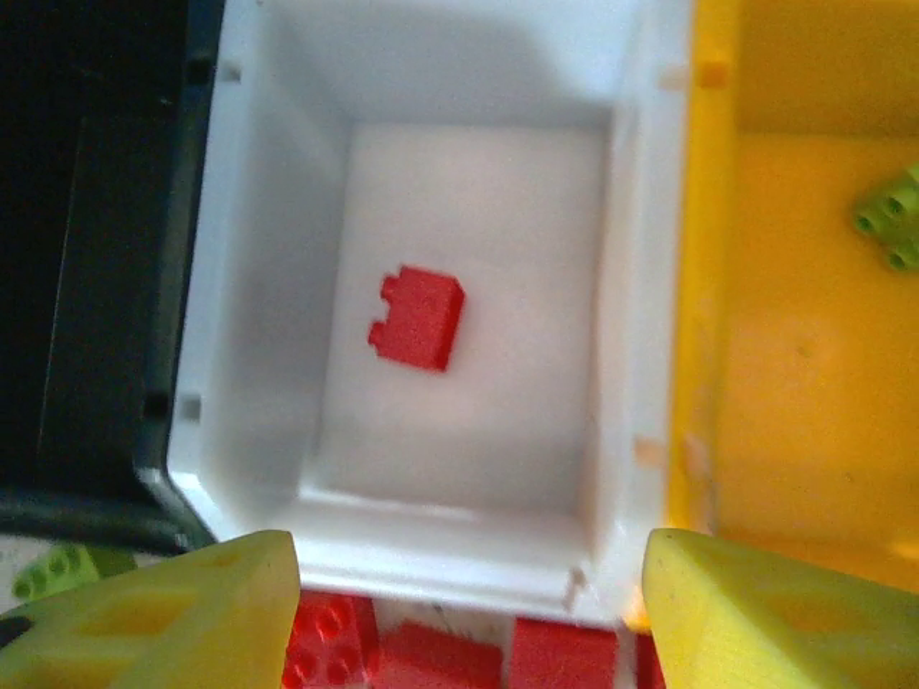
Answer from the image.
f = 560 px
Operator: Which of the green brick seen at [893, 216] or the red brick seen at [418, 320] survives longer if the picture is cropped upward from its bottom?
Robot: the green brick
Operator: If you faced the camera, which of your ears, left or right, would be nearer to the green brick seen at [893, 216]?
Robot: left
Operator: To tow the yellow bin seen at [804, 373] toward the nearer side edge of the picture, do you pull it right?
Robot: yes
